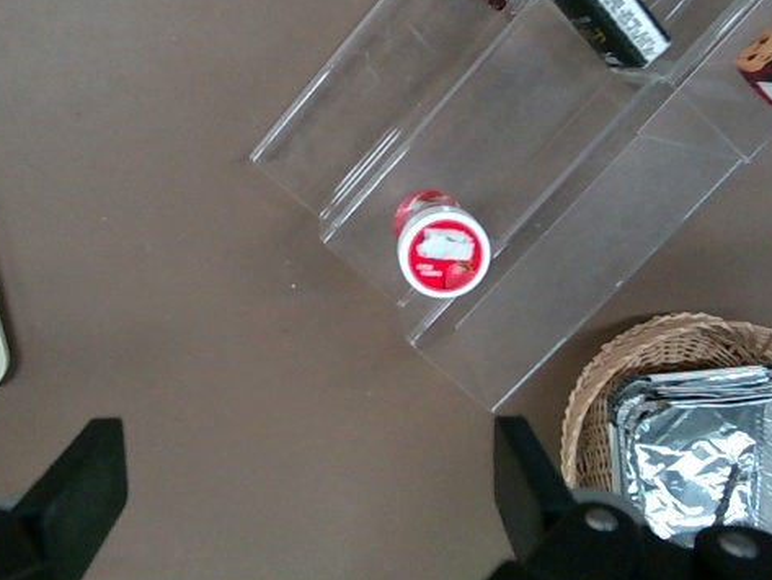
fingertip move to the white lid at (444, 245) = 6.4 cm to the right; 0.1 cm up; 22.2 cm forward
